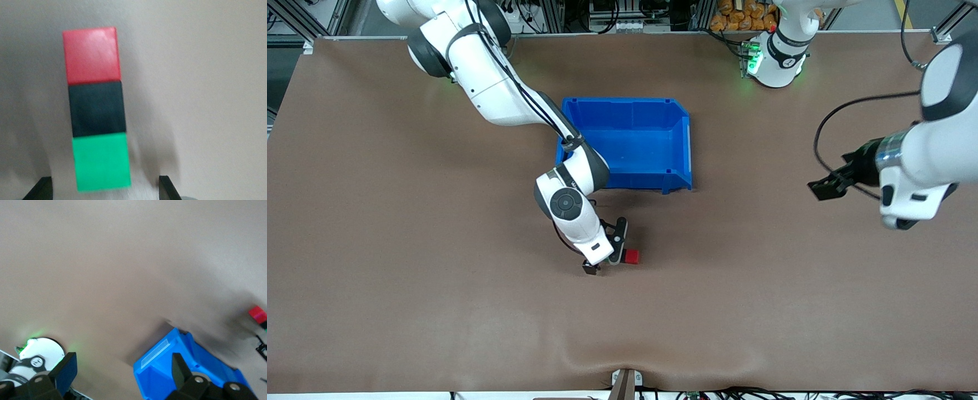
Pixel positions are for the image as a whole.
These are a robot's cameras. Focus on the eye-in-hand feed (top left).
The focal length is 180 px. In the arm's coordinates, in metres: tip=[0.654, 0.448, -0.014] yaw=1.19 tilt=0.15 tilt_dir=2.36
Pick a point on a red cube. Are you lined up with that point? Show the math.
Red cube: pixel (92, 55)
Going straight down, the gripper lands at: (105, 179)
Offset right in the image ≈ -0.008 m
Offset up in the image ≈ 0.095 m
Image right, in the arm's axes = (cos(yaw), sin(yaw)) = (cos(1.19), sin(1.19)) = (0.372, 0.928)
Image up, in the arm's axes = (-sin(yaw), cos(yaw)) = (-0.928, 0.372)
Move = offset right × image right + offset up × image up = -0.008 × (0.372, 0.928) + 0.095 × (-0.928, 0.372) = (-0.091, 0.028) m
New position = tip + move = (0.654, 0.448) + (-0.091, 0.028) = (0.563, 0.476) m
Distance to move = √((-0.091)² + 0.028²) = 0.095 m
Lined up (within 0.02 m)? 0.095 ≥ 0.02, so no
